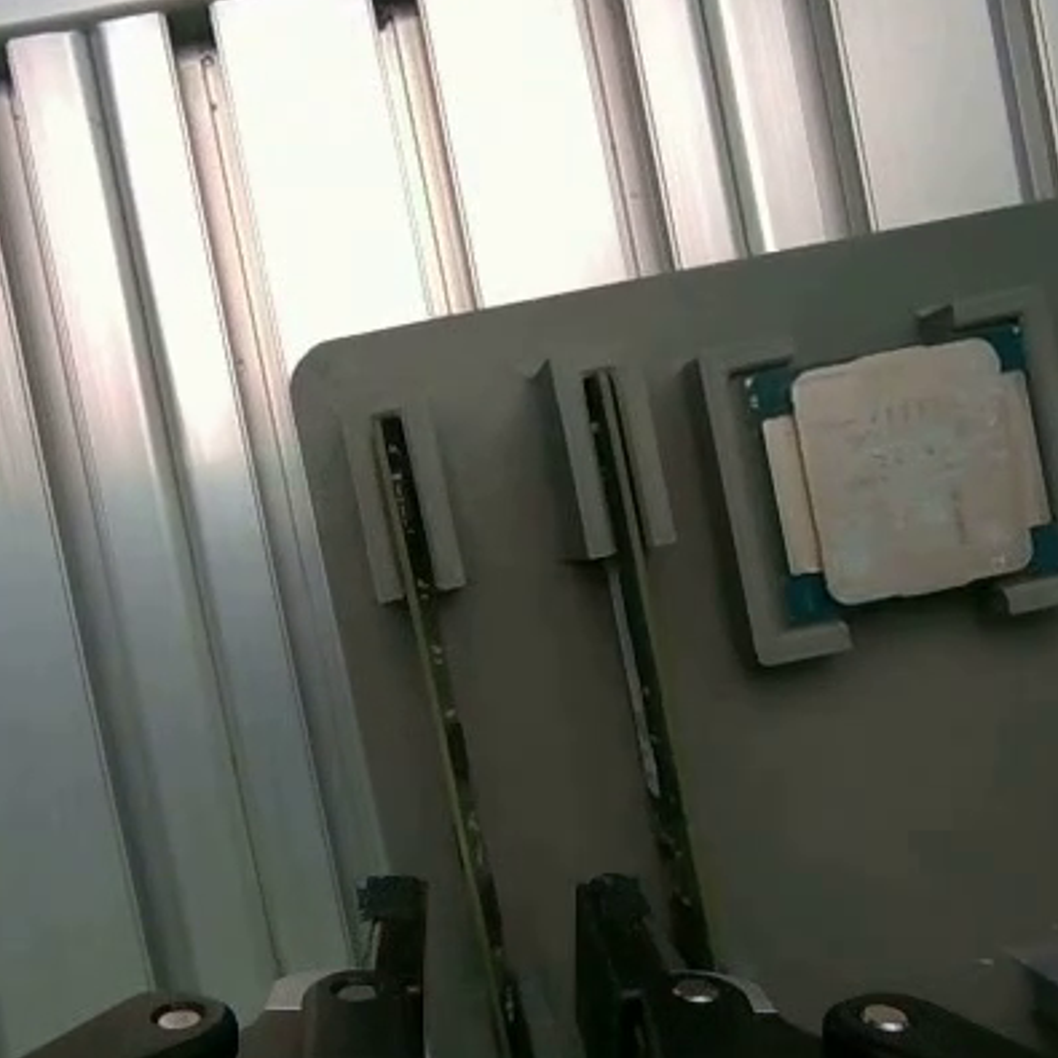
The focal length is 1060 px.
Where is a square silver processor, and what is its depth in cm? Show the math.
Location: (903, 459)
Opposite edges: (778, 497), (1036, 447)
Size in pixels = √((1036 − 778)² + (497 − 447)²) = 263 px
Actual size ≈ 4.8 cm
Distance = focal length × actual size / size in pixels = 1060 × 4.8 / 263 = 19.3 cm
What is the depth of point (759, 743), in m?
0.198
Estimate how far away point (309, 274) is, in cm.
20.7
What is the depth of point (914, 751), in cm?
20.0
